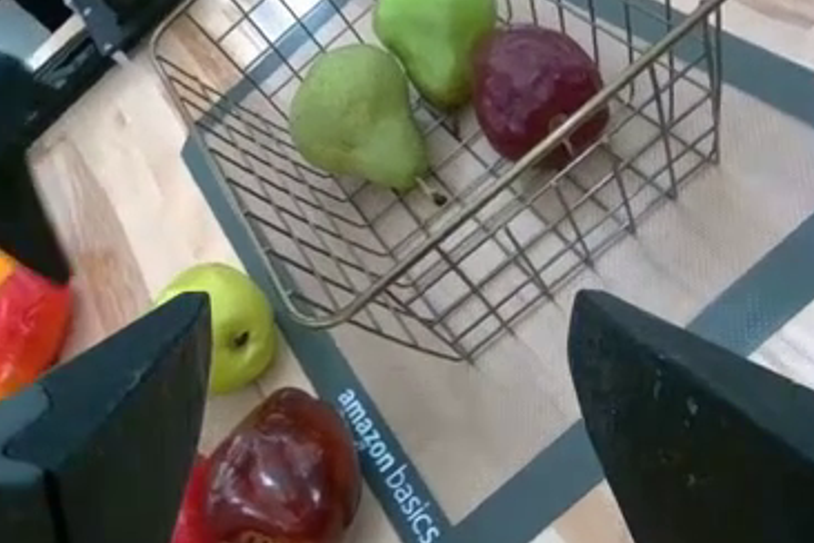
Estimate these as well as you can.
How far left/right must the TCP travel to sit in line with the dark red apple at (537, 90)? Tell me briefly.

My estimate is 4 inches to the right.

